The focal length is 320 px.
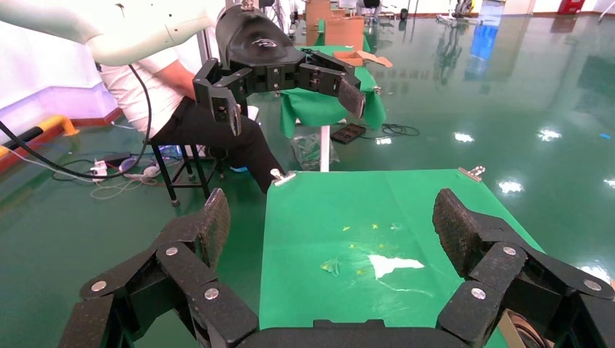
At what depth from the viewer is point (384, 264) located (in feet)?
2.10

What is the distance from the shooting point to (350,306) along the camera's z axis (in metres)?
0.56

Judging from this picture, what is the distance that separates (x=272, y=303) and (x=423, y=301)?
27.3 centimetres

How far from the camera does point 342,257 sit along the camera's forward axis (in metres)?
0.66

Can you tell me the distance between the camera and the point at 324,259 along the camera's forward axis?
2.142 ft

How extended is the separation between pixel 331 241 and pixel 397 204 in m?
0.21

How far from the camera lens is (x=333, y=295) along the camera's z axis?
1.910ft

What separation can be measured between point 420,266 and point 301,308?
25.6 cm

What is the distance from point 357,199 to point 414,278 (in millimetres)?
259

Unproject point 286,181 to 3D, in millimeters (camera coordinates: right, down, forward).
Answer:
(-65, 11, 881)

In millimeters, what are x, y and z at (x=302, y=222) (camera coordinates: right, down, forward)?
(-16, 105, 744)

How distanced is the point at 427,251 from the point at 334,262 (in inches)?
7.85

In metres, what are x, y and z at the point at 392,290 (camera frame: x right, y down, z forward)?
(0.156, 0.212, 0.591)

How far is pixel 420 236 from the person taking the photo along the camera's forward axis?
0.70 meters

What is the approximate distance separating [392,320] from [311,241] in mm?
232

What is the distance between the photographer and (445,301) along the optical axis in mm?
569

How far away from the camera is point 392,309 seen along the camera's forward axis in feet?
1.83

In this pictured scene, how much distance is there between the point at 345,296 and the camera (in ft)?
1.91
